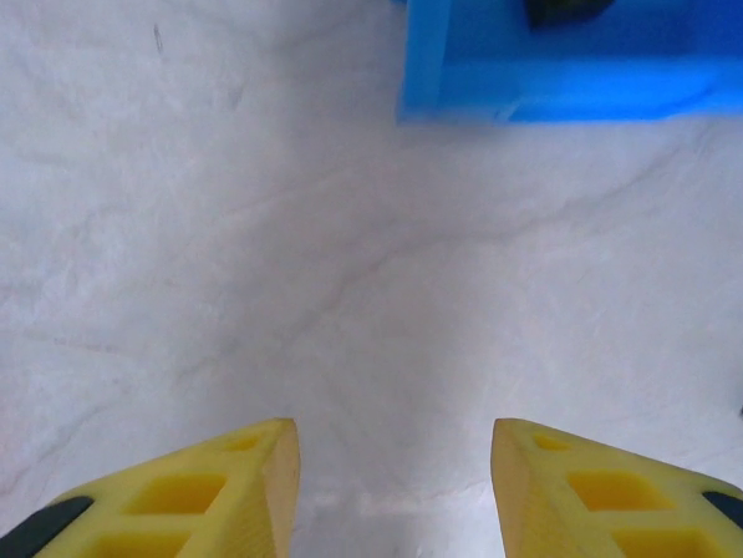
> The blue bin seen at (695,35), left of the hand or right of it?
Right, judging by the image.
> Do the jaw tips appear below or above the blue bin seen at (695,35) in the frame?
In the frame, the jaw tips are below the blue bin seen at (695,35).
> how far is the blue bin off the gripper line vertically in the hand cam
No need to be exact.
Looks like 68 mm up.
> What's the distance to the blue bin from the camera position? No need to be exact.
220 mm or so.
